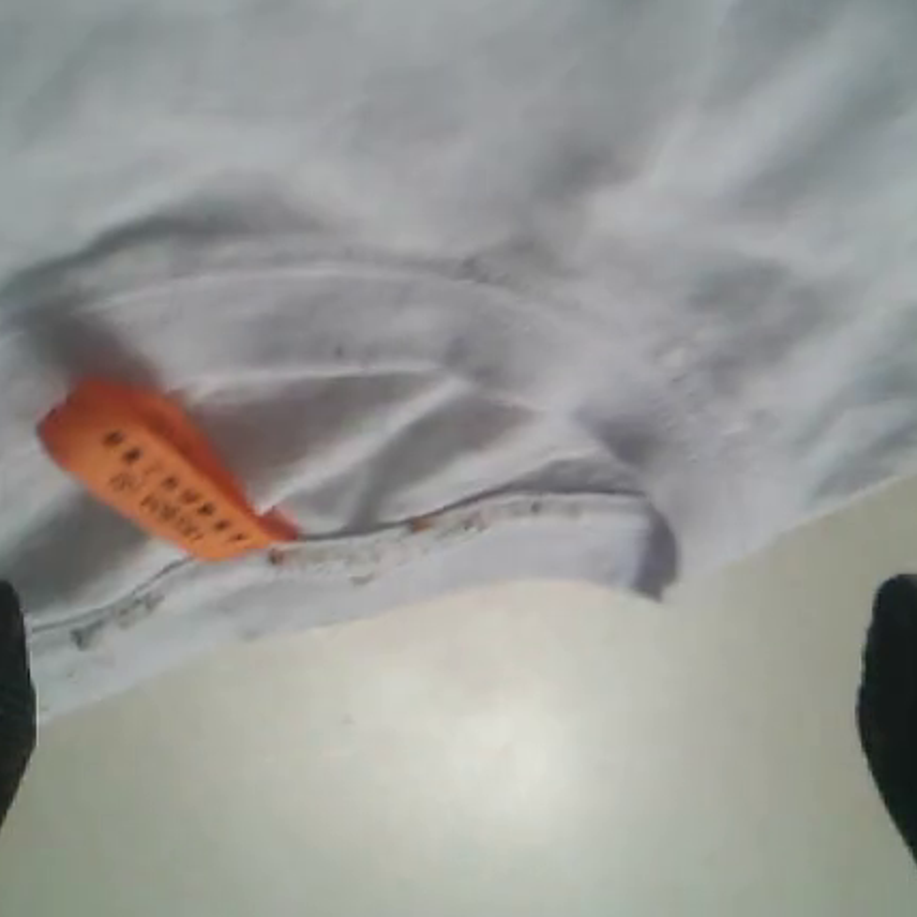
<question>If you want to line up with the orange tag at (155, 470), is it a left or a right move?
A. right
B. left</question>
<answer>B.</answer>
<question>How much does the wrist need to advance for the fingertips to be even with the orange tag at (155, 470)? Roughly is fine.</question>
<answer>2in</answer>
<question>With a tolerance of 0.7in, is the gripper pointed at the collar at (403, 543)?
A. No
B. Yes</question>
<answer>A.</answer>
